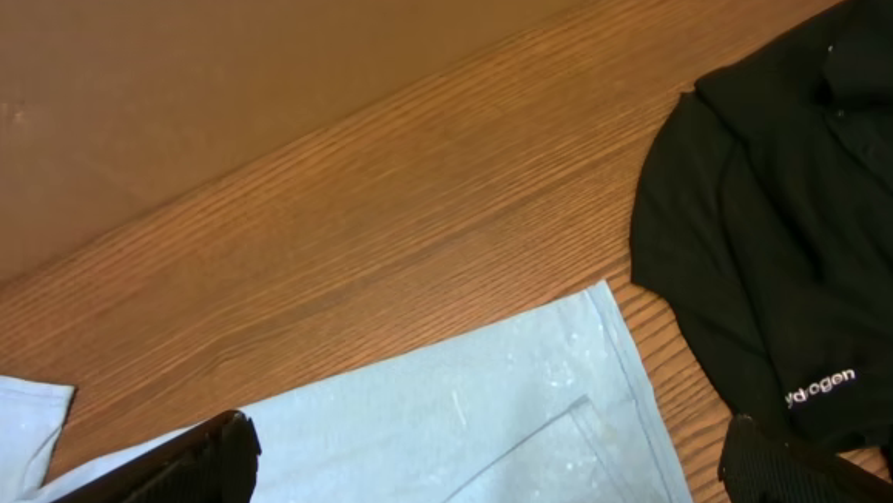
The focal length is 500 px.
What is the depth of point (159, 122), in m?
0.389
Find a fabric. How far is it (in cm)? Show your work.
Pixel: (491, 434)
Edges: (242, 408), (656, 408)
Size in the image = 656 - 242 = 414 px
True size ≈ 29.1 cm
Depth = focal length × true size / size in the image = 500 × 29.1 / 414 = 35.1 cm
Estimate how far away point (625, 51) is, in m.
0.472
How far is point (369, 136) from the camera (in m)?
0.459
